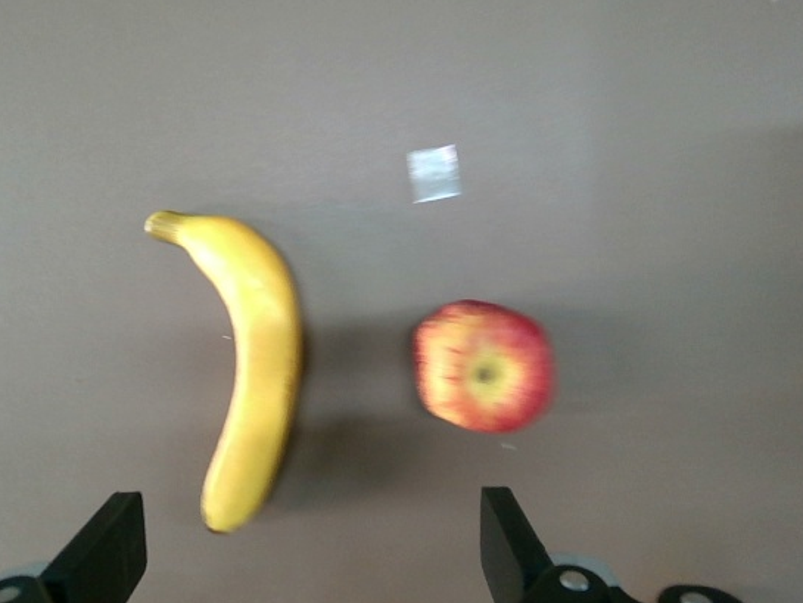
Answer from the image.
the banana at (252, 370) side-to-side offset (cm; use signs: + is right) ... -4.4
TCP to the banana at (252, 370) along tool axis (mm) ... 148
